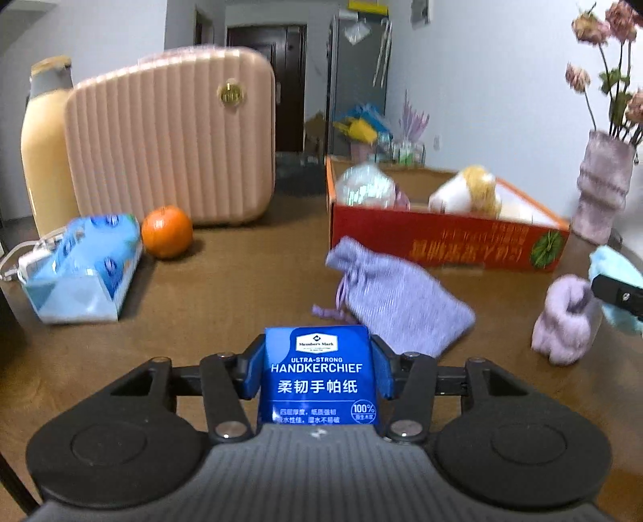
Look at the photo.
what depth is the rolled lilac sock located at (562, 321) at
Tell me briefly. The z-distance from the camera to the rolled lilac sock located at (562, 321) is 0.185 metres.
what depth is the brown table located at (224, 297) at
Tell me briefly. The z-distance from the camera to the brown table located at (224, 297) is 0.272 metres.
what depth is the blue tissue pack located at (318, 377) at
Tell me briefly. The z-distance from the camera to the blue tissue pack located at (318, 377) is 0.119 metres.
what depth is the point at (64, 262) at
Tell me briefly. The z-distance from the camera to the point at (64, 262) is 0.201 metres.
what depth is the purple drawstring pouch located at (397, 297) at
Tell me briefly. The z-distance from the camera to the purple drawstring pouch located at (397, 297) is 0.224 metres.
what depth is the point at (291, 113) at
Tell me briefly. The z-distance from the camera to the point at (291, 113) is 4.175 metres.
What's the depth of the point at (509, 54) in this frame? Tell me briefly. In camera coordinates, the point at (509, 54) has a depth of 0.838 metres.
